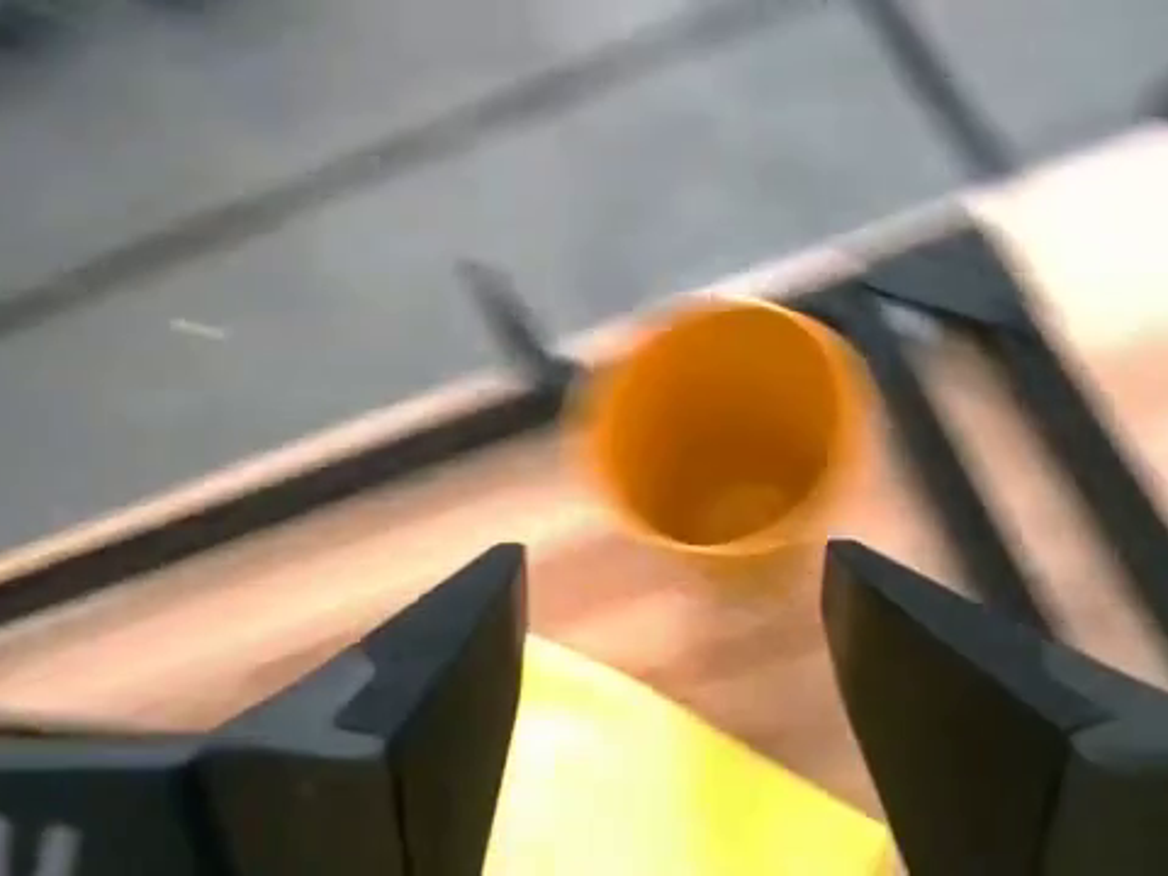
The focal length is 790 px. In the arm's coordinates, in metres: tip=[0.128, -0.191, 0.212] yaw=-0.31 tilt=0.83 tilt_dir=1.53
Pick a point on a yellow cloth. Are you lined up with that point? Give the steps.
Yellow cloth: at (638, 799)
Spot straight below the gripper: (797, 718)
Offset right in the image ≈ -0.059 m
Offset up in the image ≈ -0.029 m
Image right, in the arm's axes = (cos(yaw), sin(yaw)) = (cos(-0.31), sin(-0.31)) = (0.952, -0.305)
Image up, in the arm's axes = (-sin(yaw), cos(yaw)) = (0.305, 0.952)
Move = offset right × image right + offset up × image up = -0.059 × (0.952, -0.305) + (-0.029) × (0.305, 0.952) = (-0.065, -0.010) m
Target = tip + move = (0.128, -0.191) + (-0.065, -0.010) = (0.063, -0.201) m
Length of the move = √((-0.065)² + (-0.010)²) = 0.066 m
Lined up (within 0.02 m)? 0.066 ≥ 0.02, so no
